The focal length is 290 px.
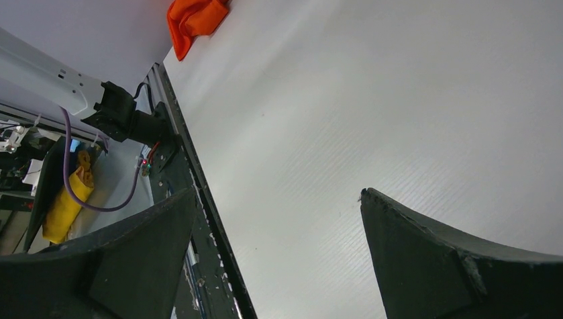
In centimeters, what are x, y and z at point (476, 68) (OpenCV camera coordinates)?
(16.5, -7.7, 24.5)

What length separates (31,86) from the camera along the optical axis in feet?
1.44

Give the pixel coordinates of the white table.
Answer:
(400, 99)

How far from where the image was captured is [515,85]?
222 mm

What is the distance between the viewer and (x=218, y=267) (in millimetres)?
381

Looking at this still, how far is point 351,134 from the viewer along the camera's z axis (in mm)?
308

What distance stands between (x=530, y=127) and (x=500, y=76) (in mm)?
49

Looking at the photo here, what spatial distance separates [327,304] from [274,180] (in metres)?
0.15

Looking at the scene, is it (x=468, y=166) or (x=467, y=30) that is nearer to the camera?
(x=468, y=166)

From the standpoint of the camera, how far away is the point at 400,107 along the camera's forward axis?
280mm

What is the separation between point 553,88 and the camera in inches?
8.12

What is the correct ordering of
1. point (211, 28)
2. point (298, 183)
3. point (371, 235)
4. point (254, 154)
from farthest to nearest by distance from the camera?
point (211, 28)
point (254, 154)
point (298, 183)
point (371, 235)

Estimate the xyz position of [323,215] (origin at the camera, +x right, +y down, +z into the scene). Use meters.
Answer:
(0.044, 0.058, 0.300)

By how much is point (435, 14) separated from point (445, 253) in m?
0.29

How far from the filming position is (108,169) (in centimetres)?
81.1

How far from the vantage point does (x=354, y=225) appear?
0.899 ft

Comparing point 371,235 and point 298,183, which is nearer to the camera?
point 371,235

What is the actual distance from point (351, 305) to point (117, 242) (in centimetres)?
22.9
